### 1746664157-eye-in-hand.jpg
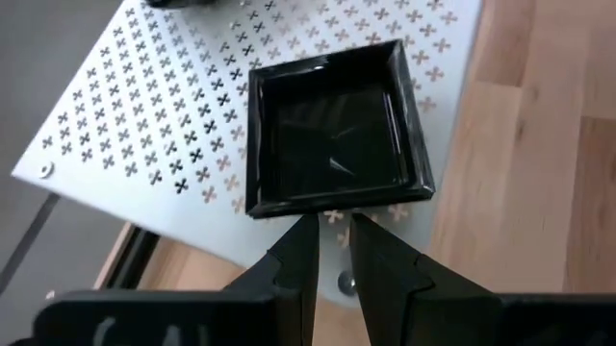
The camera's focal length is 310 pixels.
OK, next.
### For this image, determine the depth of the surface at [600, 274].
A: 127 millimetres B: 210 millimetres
B

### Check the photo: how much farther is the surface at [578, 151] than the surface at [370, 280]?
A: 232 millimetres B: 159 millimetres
B

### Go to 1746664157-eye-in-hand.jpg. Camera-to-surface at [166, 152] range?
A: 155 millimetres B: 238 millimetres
A

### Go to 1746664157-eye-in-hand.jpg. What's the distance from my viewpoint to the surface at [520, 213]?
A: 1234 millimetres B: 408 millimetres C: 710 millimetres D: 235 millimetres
D

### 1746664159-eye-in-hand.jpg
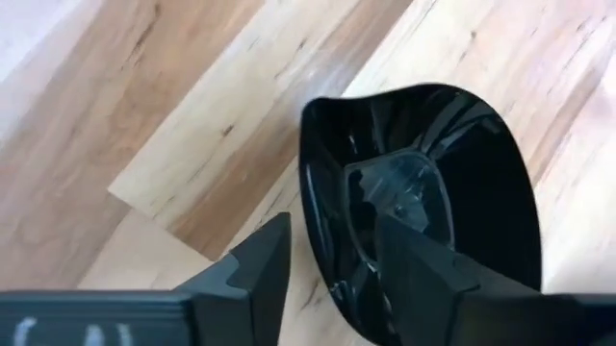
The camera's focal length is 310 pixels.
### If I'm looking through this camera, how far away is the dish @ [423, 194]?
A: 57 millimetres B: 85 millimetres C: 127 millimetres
C

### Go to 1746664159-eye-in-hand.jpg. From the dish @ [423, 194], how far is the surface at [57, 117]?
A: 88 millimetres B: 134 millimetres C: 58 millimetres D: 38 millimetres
B

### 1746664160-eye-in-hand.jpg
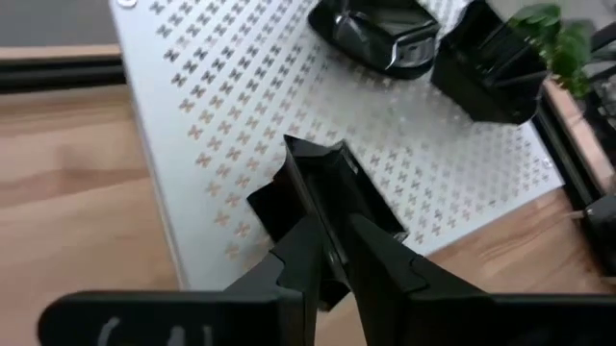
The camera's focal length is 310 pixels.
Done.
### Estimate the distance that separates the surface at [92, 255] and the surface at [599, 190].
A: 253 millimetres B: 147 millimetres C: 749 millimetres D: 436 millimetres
C

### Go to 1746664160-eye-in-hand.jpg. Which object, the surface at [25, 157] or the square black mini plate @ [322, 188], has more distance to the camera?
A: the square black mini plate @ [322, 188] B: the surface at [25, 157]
B

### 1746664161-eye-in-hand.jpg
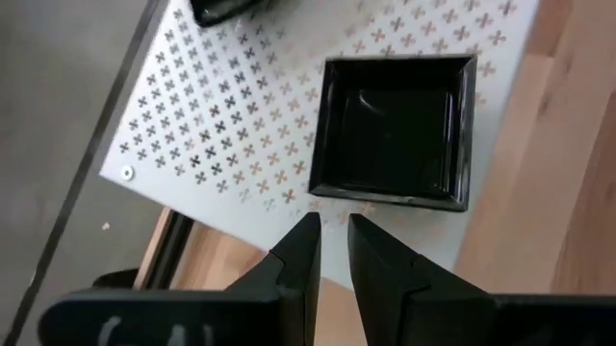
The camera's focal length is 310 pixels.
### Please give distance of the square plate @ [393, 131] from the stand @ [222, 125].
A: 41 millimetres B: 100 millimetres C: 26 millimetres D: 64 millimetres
B

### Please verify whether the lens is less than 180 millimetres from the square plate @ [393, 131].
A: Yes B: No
A

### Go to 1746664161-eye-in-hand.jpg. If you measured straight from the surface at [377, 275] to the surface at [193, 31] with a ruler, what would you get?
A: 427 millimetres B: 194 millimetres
B

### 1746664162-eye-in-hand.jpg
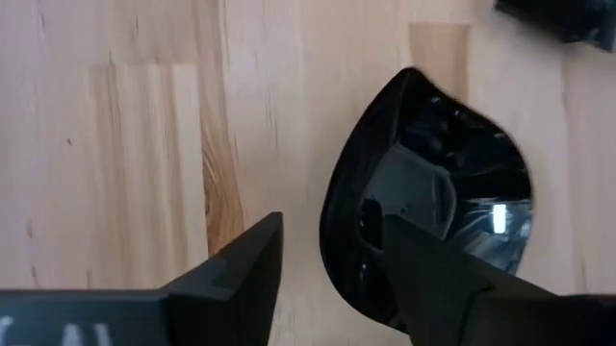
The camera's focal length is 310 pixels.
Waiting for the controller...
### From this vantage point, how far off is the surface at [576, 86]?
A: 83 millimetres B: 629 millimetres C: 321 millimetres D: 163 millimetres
D

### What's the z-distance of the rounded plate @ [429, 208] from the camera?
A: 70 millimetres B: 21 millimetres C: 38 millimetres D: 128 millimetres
D

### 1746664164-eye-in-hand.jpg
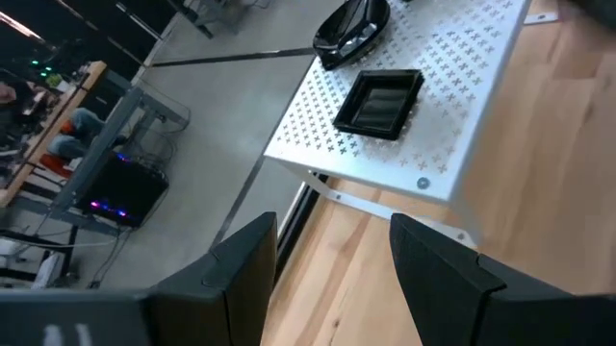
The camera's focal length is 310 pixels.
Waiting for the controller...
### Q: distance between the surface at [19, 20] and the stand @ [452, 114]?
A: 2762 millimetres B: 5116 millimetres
B

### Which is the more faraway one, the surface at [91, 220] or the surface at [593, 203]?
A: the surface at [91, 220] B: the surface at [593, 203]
A

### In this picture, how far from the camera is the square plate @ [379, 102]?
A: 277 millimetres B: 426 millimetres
A

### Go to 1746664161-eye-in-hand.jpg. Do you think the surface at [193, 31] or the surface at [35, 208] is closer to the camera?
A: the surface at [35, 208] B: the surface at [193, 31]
B

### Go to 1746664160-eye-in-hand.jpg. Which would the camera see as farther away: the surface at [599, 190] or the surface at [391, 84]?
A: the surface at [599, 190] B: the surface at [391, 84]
A

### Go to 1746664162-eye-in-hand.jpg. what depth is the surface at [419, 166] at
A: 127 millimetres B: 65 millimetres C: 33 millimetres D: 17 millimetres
A

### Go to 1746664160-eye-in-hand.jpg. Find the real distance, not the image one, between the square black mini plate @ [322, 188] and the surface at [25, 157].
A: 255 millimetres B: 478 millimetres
A

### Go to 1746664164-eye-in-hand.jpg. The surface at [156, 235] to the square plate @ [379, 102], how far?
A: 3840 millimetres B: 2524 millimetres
B

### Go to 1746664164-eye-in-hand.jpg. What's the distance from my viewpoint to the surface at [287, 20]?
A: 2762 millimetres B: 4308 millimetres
A

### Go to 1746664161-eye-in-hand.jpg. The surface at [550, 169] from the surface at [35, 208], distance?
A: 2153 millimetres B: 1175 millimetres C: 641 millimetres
A

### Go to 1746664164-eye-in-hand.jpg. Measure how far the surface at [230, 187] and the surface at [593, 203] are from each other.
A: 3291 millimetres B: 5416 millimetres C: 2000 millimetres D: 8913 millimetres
C

